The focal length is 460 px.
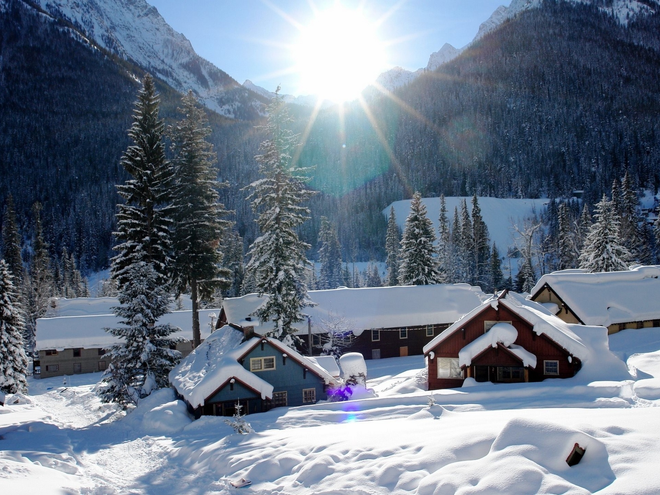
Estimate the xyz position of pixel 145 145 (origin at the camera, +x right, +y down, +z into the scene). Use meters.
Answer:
(-12.18, -6.76, 30.96)

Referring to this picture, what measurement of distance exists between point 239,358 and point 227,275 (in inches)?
355

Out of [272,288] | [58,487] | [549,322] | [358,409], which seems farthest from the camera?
[272,288]

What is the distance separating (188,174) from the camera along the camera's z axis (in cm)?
3161

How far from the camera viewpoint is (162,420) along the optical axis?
75.5 feet

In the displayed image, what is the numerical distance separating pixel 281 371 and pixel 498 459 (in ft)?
55.7

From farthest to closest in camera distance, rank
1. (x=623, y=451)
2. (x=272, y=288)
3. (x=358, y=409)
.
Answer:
(x=272, y=288)
(x=358, y=409)
(x=623, y=451)

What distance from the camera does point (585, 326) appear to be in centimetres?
2697

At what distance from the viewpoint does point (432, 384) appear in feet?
88.1

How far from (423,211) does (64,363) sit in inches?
1578

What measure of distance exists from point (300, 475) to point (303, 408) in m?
9.75

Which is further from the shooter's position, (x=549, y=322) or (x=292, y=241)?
(x=292, y=241)

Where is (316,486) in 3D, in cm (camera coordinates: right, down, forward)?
(-37, 657, 1268)

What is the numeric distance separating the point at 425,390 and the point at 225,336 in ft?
41.2

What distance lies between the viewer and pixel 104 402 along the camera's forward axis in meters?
26.6

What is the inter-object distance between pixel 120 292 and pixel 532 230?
5336 cm

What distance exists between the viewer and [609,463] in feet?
33.4

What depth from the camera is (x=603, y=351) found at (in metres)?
25.1

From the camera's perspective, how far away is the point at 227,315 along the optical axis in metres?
39.1

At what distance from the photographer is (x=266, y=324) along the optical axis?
34624 mm

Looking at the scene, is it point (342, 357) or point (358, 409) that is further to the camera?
point (342, 357)

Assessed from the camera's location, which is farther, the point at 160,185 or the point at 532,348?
the point at 160,185

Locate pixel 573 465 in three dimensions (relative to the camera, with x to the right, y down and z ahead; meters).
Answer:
(5.60, 5.01, 10.40)
